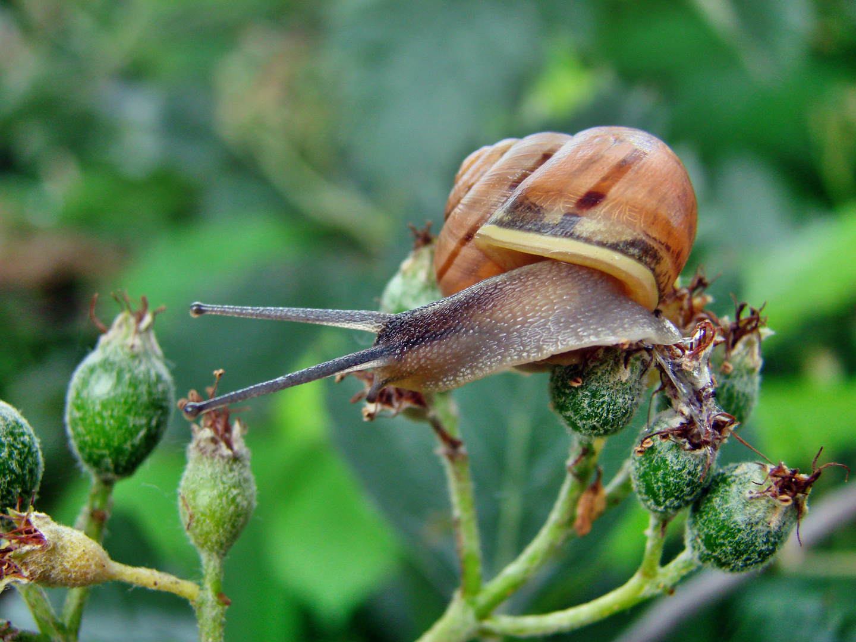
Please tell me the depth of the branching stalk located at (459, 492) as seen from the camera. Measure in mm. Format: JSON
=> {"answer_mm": 91}
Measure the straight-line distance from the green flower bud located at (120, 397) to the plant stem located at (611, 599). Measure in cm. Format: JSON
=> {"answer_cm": 4.1}
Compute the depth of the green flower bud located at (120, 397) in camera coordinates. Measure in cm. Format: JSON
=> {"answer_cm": 8.8}
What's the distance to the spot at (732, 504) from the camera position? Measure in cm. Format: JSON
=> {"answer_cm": 7.8}
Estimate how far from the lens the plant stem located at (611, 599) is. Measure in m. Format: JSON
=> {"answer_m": 0.084}
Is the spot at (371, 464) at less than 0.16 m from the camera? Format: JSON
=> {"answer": true}
